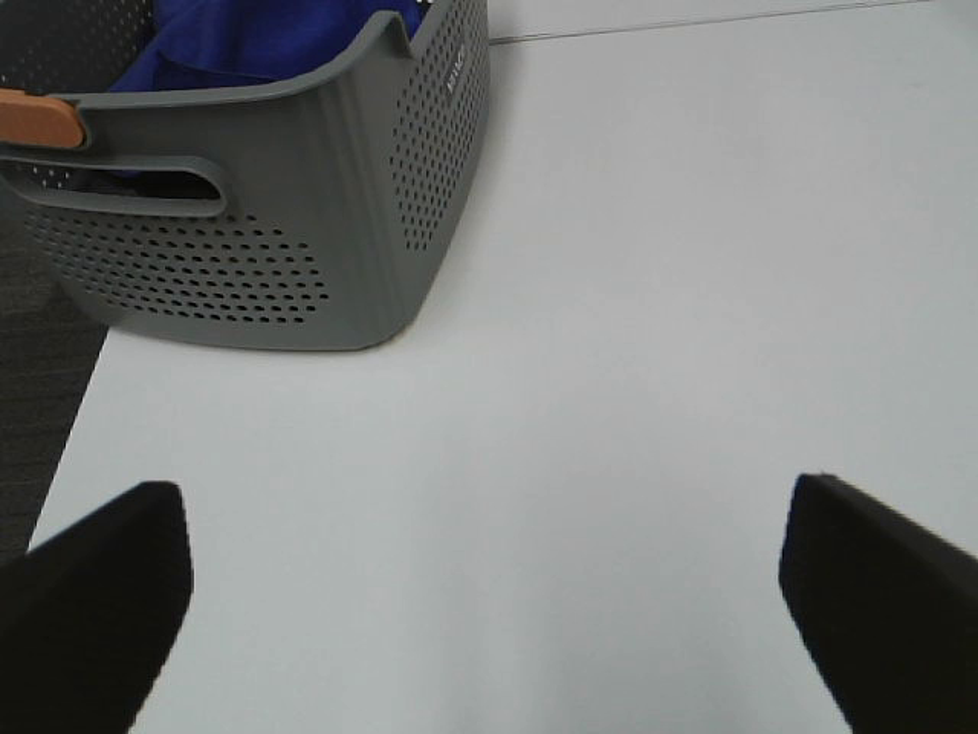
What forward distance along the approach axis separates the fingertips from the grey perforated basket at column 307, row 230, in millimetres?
Around 269 millimetres
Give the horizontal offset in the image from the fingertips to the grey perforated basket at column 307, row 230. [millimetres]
Left by 85 millimetres
